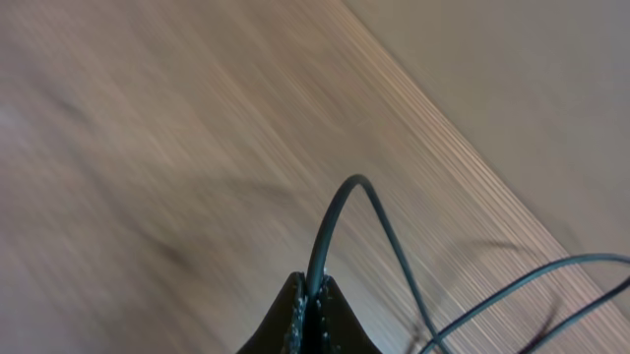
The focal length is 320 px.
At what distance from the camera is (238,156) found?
0.735 feet

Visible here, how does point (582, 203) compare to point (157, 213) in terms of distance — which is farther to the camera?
point (582, 203)

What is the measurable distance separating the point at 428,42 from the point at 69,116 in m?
0.284

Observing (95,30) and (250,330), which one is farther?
(95,30)

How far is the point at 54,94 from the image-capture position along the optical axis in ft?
0.657

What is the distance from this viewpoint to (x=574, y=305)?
0.266m

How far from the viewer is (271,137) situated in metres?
0.239

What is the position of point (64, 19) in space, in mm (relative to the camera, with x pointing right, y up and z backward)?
(-178, 112, -224)

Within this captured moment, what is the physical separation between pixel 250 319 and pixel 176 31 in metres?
0.220

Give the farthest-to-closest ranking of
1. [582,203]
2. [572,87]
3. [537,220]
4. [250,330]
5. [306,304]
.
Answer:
1. [537,220]
2. [582,203]
3. [572,87]
4. [250,330]
5. [306,304]

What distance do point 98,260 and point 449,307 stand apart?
226 millimetres

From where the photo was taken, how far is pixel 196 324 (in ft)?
0.571

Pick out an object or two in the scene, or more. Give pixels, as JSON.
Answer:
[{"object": "thin black cable", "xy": [330, 226]}]

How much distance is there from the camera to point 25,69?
7.91 inches

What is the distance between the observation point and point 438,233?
0.825 ft

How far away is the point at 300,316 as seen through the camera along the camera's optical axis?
72 mm

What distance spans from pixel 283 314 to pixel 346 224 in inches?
6.43

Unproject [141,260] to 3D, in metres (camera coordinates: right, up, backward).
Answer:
(-0.098, -0.046, -0.178)
